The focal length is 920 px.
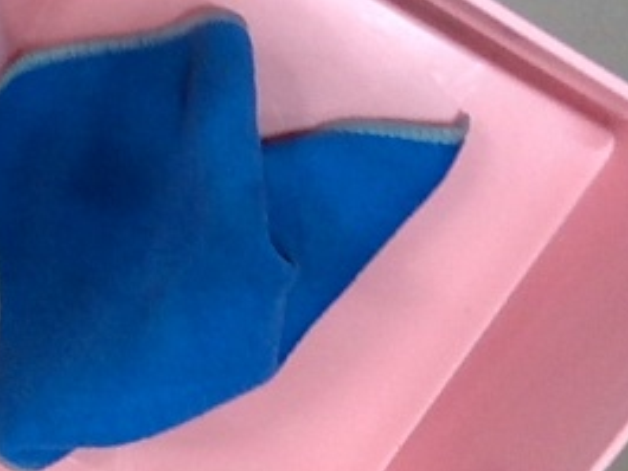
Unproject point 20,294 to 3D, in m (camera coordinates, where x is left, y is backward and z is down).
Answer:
(0.115, -0.351, 0.023)

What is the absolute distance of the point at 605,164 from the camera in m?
0.374

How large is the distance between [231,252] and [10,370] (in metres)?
0.109

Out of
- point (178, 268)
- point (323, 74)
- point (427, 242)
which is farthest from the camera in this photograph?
point (427, 242)

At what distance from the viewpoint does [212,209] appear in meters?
0.305

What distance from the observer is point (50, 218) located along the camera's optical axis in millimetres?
345

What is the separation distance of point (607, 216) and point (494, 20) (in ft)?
0.416

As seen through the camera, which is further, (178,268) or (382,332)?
(382,332)

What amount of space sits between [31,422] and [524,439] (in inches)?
7.15

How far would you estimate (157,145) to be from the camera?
334 mm

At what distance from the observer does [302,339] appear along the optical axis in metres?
0.388

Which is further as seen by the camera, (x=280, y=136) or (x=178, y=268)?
(x=280, y=136)

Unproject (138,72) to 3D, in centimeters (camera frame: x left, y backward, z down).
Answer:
(6.5, -33.3, -6.1)

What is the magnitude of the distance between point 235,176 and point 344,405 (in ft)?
0.456

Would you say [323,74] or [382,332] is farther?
[382,332]

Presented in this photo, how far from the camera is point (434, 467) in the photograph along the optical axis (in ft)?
1.269

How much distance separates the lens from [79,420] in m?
0.332

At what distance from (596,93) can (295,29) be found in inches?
4.32

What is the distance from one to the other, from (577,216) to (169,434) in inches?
7.59

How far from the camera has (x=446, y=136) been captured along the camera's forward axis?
353mm

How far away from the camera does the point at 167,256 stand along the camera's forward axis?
31.8cm

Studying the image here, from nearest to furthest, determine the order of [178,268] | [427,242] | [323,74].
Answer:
[178,268], [323,74], [427,242]

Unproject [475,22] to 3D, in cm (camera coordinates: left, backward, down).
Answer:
(-5.3, -30.6, -7.1)
